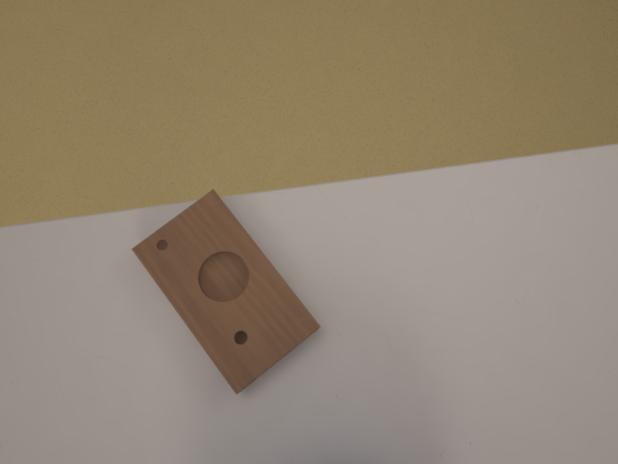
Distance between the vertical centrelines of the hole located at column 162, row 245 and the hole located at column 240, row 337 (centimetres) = 10.7 centimeters
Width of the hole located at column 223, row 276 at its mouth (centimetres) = 4.4 centimeters
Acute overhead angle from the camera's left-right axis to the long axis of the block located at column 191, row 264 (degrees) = 52 degrees
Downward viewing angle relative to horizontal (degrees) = 77 degrees
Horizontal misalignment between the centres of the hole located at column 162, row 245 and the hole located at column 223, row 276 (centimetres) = 6.1 centimeters
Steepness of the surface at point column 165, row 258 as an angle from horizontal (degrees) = 0 degrees
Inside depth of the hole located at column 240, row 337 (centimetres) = 1.5 centimeters
